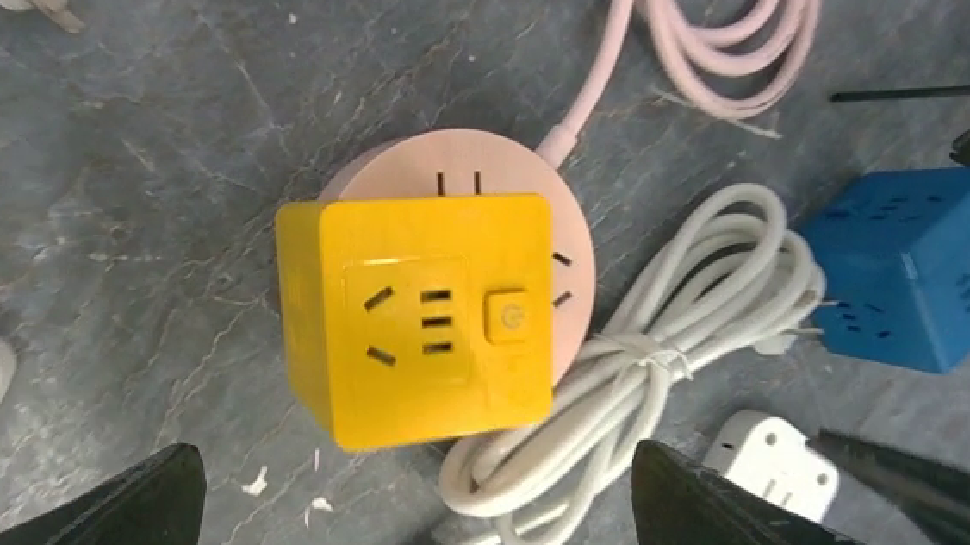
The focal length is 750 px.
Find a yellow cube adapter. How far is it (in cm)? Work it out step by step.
Pixel: (414, 275)
Edges: (412, 199), (421, 441)
Apparent size = √((421 - 412)² + (441 - 199)²) = 242 px
Physical size ≈ 5.8 cm
Distance from the camera = focal length · physical size / apparent size = 750 · 5.8 / 242 = 18.0 cm
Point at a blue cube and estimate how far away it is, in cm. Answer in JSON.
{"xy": [915, 237], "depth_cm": 27.4}
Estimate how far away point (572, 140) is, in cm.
26.0
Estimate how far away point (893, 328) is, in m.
0.29
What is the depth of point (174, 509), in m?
0.13
